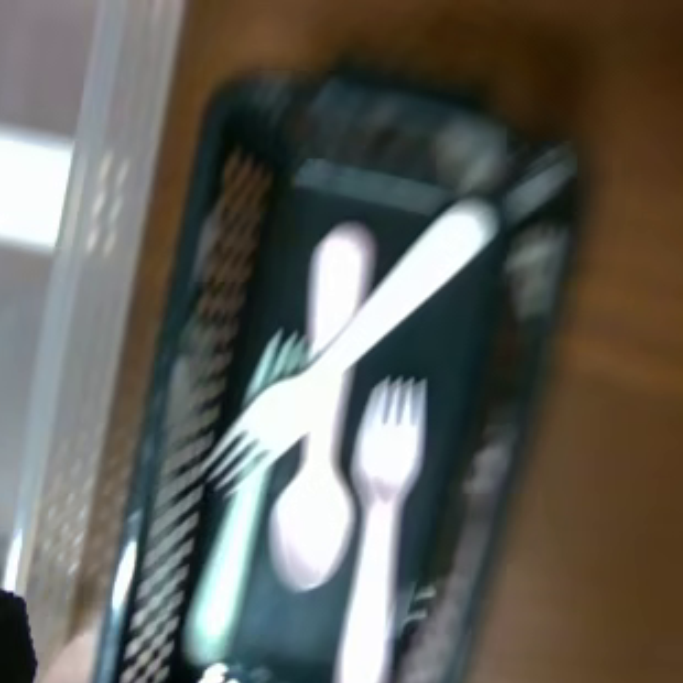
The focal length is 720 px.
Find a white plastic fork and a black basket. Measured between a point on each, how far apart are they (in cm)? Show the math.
White plastic fork: at (457, 239), depth ≈ 30.8 cm
Black basket: at (373, 150), depth ≈ 28.6 cm
Offset in the image plane ≈ 4.8 cm
Depth offset = 30.8 − 28.6 = 2.2 cm
Straight-line distance = √(offset in the image plane² + depth offset²) = √(4.8² + 2.2²) = 5.3 cm
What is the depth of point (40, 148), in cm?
31.6
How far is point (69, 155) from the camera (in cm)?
31.5
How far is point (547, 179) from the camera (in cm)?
24.3
